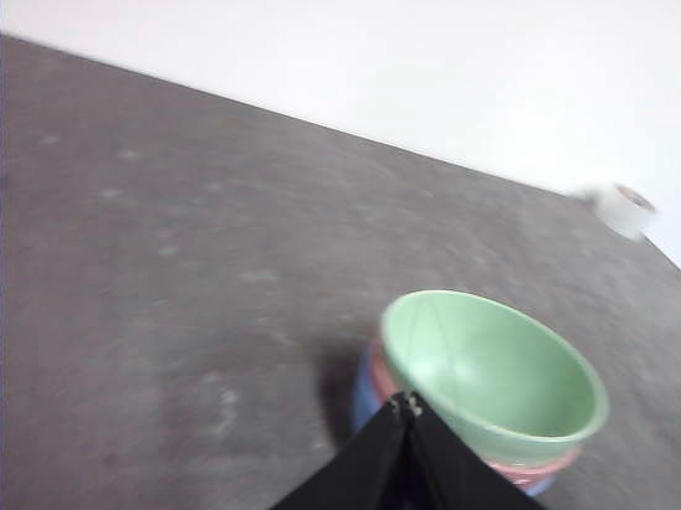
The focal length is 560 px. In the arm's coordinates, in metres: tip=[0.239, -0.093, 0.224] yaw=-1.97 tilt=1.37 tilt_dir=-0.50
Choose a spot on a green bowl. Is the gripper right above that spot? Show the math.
Green bowl: at (505, 382)
Going straight down, the gripper lands: below the picture
Offset right in the picture ≈ 0.156 m
Offset up in the picture ≈ 0.233 m
Picture right, in the arm's axes = (cos(yaw), sin(yaw)) = (cos(-1.97), sin(-1.97)) = (-0.389, -0.921)
Picture up, in the arm's axes = (-sin(yaw), cos(yaw)) = (0.921, -0.389)
Move = offset right × picture right + offset up × picture up = 0.156 × (-0.389, -0.921) + 0.233 × (0.921, -0.389) = (0.154, -0.234) m
New position = tip + move = (0.239, -0.093) + (0.154, -0.234) = (0.393, -0.327) m
Distance to move = √(0.154² + (-0.234)²) = 0.280 m
Lined up (within 0.02 m)? 0.280 ≥ 0.02, so no
